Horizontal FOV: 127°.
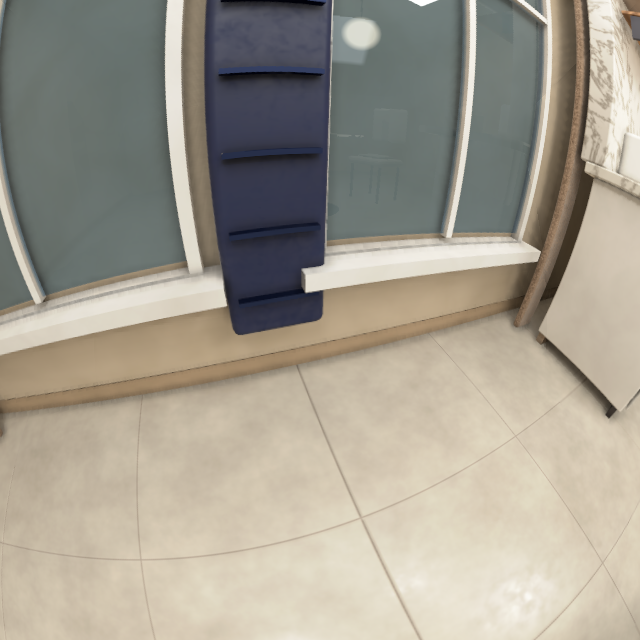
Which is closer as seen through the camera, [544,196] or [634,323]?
[634,323]

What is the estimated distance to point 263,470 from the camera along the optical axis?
2.372 feet

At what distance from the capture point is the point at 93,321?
0.56m

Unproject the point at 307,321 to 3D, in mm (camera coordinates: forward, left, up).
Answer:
(836, 36, -4)

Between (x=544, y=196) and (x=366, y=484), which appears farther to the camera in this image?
(x=544, y=196)

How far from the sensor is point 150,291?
635 millimetres

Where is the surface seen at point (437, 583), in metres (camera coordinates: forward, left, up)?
(0.450, -0.285, -0.640)

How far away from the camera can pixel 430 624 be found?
36.1cm

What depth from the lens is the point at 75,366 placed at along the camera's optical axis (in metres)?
0.74

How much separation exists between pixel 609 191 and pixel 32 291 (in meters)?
1.97

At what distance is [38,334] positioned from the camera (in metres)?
0.51

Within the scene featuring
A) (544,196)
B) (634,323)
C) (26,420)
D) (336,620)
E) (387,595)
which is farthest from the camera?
(544,196)

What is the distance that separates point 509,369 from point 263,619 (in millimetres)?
1228

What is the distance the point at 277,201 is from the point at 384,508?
0.81m

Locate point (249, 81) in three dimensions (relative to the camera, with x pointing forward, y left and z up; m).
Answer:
(0.422, 0.140, 0.472)

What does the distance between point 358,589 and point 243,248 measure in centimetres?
85.7

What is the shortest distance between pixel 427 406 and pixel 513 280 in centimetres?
88.1

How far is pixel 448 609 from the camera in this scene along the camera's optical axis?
38.6 cm

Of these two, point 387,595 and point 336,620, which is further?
point 387,595

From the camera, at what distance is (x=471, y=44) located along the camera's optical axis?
48.8cm

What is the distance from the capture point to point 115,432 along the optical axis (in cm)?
75.6

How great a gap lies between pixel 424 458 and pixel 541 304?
1.41 m

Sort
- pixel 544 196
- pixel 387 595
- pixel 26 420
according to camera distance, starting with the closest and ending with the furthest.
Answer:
pixel 387 595
pixel 26 420
pixel 544 196
